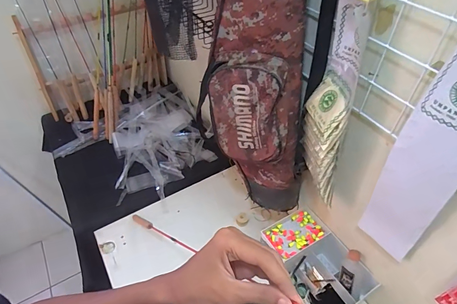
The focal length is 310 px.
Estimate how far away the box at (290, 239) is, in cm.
74.0
